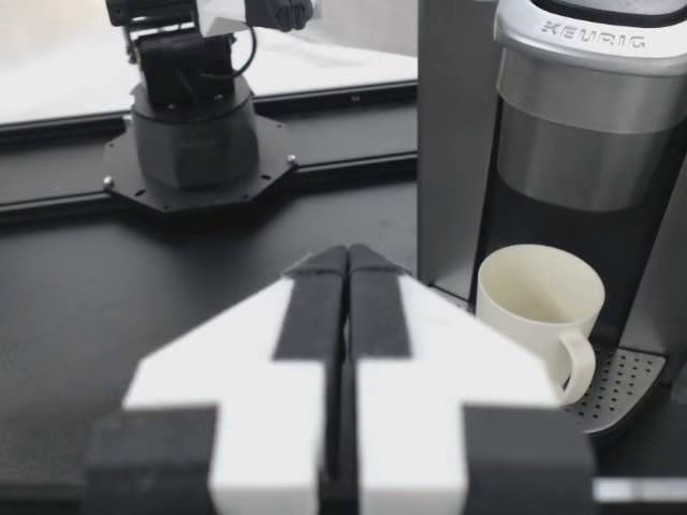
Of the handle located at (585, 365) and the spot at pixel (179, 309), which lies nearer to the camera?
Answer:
handle located at (585, 365)
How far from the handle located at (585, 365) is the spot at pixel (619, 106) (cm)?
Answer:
16.3
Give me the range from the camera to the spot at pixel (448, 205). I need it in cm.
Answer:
50.7
